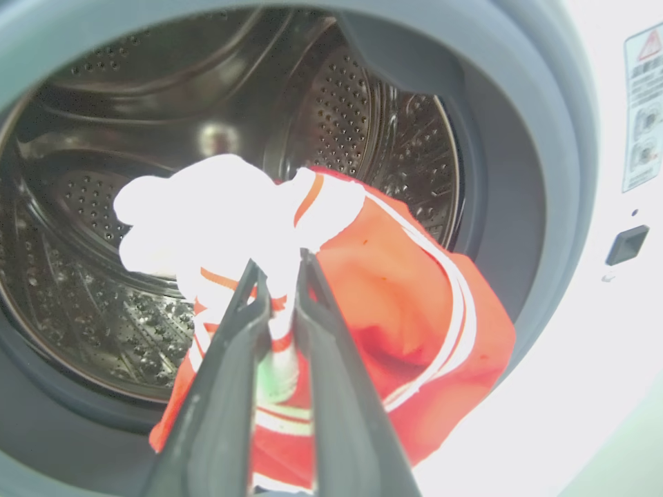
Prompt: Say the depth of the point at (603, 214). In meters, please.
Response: ~0.183 meters

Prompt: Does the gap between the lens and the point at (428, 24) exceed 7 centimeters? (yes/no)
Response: Yes

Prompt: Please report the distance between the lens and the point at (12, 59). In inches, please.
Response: ~3.0 inches

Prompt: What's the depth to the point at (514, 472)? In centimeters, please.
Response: ~30.3 centimeters

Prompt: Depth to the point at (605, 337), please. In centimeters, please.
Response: ~24.9 centimeters

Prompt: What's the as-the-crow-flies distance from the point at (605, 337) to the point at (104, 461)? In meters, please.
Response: ~0.333 meters

